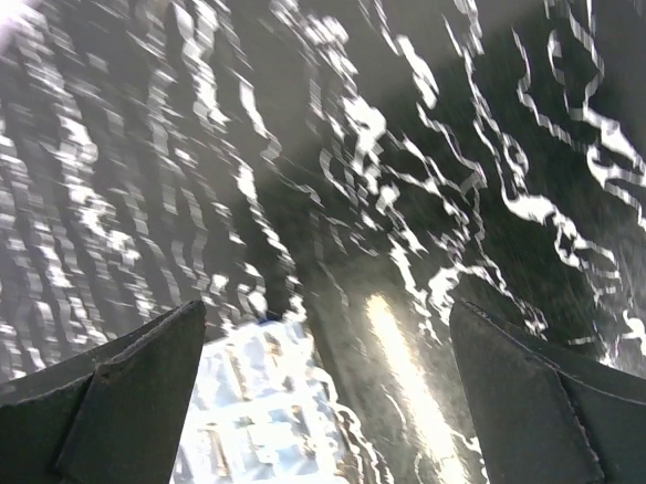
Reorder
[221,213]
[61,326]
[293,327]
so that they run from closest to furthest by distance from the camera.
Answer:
[293,327]
[221,213]
[61,326]

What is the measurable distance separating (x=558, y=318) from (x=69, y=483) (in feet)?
0.971

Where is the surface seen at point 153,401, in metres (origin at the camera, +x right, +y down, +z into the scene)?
(-0.042, 0.039, 0.105)

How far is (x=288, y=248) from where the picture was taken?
0.385m

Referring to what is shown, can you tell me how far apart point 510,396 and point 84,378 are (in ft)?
0.298

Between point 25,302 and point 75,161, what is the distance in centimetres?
22.5

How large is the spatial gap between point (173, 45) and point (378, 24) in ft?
0.709

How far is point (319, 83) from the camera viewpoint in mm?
360

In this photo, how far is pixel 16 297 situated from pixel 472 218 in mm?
619

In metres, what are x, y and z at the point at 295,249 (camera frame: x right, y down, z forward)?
(-0.024, 0.006, 0.382)

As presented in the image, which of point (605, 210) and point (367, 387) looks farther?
point (367, 387)

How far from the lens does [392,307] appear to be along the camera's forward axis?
34.3 cm

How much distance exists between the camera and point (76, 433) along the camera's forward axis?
7.4cm

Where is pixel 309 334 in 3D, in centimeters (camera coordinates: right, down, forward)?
(-1.2, 8.2, 38.2)

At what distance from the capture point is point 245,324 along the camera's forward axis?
0.416 m

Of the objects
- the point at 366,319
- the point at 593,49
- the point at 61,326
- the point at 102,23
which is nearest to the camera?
the point at 593,49

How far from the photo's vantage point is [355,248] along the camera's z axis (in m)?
0.354

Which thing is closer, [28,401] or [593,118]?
[28,401]

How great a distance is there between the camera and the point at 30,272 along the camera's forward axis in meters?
0.581

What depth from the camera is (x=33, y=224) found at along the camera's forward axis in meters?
0.569

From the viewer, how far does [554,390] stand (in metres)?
0.079

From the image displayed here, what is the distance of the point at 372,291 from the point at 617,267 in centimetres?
17.0
